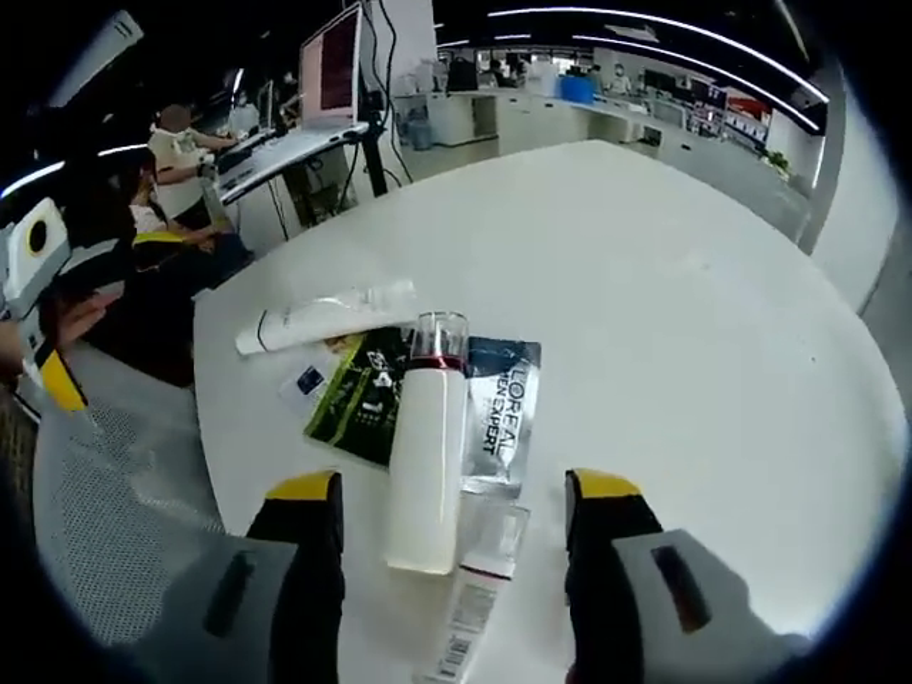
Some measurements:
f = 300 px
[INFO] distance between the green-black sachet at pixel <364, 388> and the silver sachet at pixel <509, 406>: 11 cm.
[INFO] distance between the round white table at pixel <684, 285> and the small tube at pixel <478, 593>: 36 cm.
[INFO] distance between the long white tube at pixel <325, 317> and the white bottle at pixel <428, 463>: 17 cm.
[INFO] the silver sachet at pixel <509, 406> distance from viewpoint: 20 cm.
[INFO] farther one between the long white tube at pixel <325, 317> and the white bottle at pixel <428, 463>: The long white tube.
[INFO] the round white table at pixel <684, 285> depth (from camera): 27 cm.
